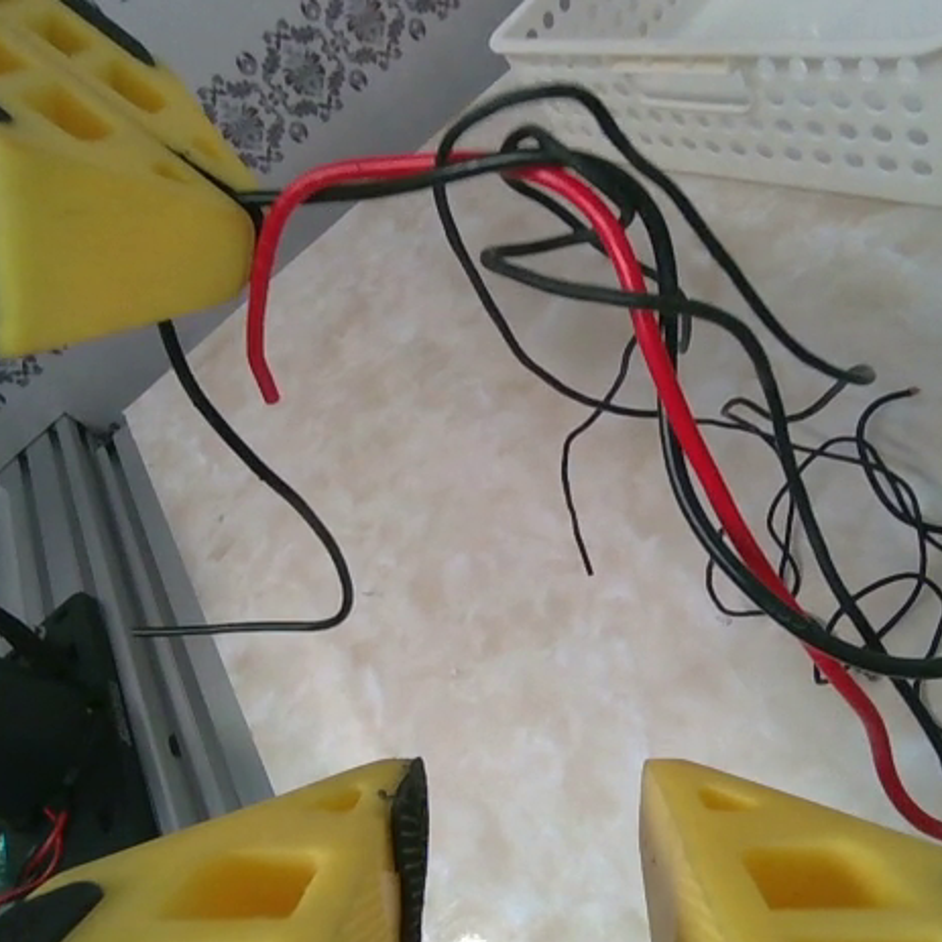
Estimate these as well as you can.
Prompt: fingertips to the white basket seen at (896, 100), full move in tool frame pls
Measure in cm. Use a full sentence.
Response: My fingers reach the white basket seen at (896, 100) once I move 13.7 cm to the right, 7.7 cm up and 25.8 cm forward.

